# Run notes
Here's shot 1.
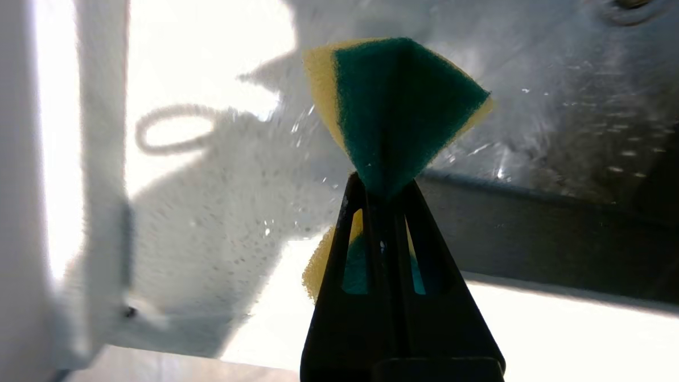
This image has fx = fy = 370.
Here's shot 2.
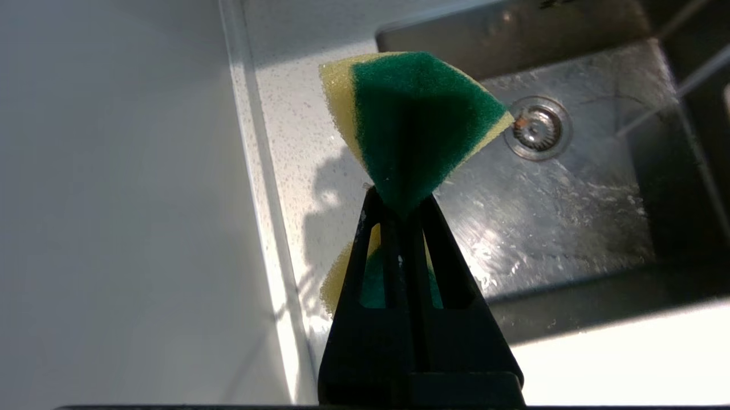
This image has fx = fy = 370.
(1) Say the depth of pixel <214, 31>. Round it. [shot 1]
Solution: 20 centimeters
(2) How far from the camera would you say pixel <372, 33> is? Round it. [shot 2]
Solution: 46 centimeters
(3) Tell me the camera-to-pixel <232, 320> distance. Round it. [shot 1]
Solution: 26 centimeters
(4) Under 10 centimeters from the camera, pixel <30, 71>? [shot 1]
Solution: No
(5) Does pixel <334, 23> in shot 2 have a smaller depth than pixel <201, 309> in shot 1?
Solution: No
